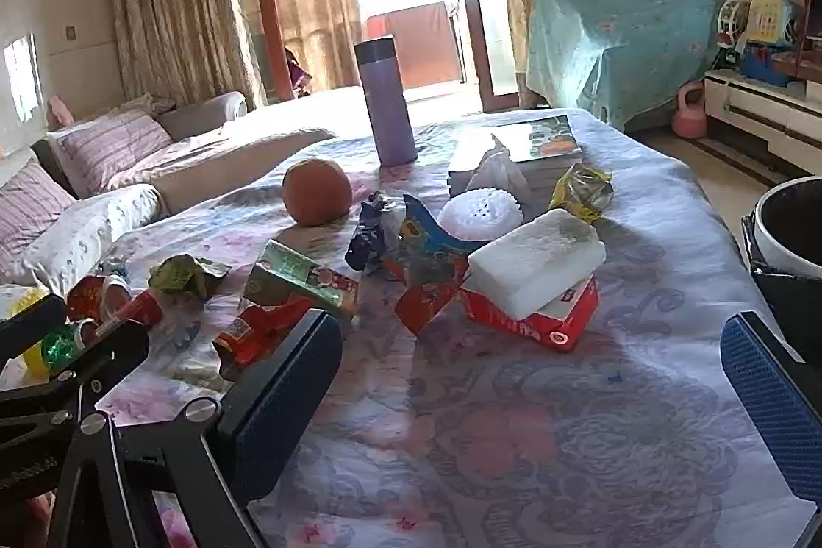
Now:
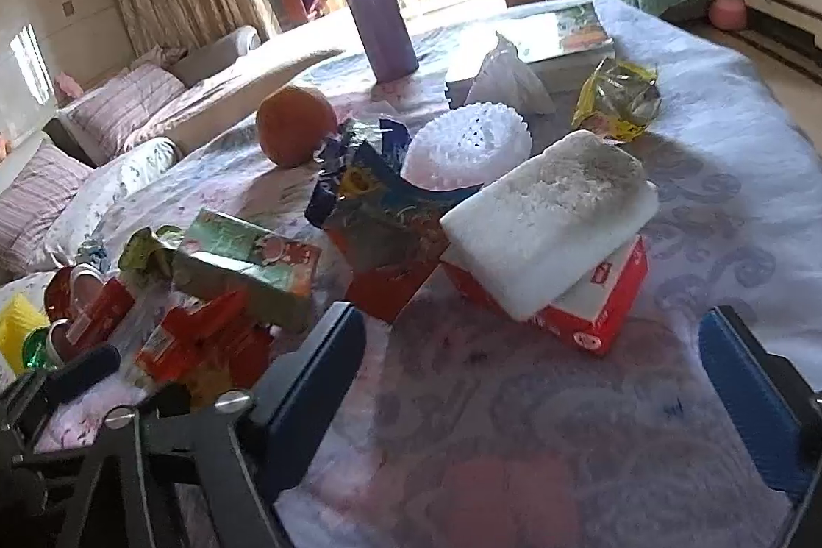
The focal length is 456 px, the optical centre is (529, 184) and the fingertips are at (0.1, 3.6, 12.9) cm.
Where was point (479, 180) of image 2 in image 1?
[487, 237]
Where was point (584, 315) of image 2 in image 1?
[557, 318]
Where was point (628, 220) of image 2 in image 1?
[586, 262]
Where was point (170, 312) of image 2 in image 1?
[247, 309]
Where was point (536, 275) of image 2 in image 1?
[529, 290]
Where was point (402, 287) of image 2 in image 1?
[428, 308]
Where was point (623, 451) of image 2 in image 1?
[582, 402]
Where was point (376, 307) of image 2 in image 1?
[409, 321]
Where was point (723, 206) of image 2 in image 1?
[651, 265]
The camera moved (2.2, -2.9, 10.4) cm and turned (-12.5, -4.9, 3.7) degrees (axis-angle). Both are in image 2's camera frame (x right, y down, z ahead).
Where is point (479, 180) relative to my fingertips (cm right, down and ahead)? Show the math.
In image 1: (487, 237)
Lens distortion: small
Corrected for the turn = (487, 237) rotated by (12.5, 4.9, -3.7) degrees = (527, 138)
Disparity in x = 527 - 479 = 48 px
Pixels from centre = 527 - 529 = -2 px
Depth = (focal length * move right - pixels from centre * move ahead) / disparity = (456 * 2.2 - (-2) * 10.4) / 48 = (1003.2 - (-20.8)) / 48 = 1024 / 48 = 21.3 cm
Right of the camera = (x - centre x) * depth / focal length = (479 - 529) * 21.3 / 456 = -2.3 cm
Down from the camera = (y - centre y) * depth / focal length = (180 - 184) * 21.3 / 456 = -0.2 cm
Offset = (right, down, depth) - fingertips = (-2.3, -0.2, 21.3) - (0.1, 3.6, 12.9) = (-2.4, -3.8, 8.4) cm
Between the fingers? no
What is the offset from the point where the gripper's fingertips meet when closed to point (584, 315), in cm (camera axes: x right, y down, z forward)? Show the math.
In image 1: (557, 318)
Lens distortion: small
Corrected for the turn = (557, 318) rotated by (12.5, 4.9, -3.7) degrees = (600, 212)
Disparity in y = 212 - 315 = -103 px
Pixels from centre = 212 - 184 = 28 px
Depth = (focal length * move down - pixels from centre * move ahead) / disparity = (456 * (-2.9) - 28 * 10.4) / (-103) = (-1322.4 - 291.2) / (-103) = -1613.6 / (-103) = 15.7 cm
Right of the camera ~ 2.0 cm
Down from the camera ~ 4.7 cm
Offset = (right, down, depth) - fingertips = (2.0, 4.7, 15.7) - (0.1, 3.6, 12.9) = (1.9, 1.1, 2.8) cm
Between the fingers? no
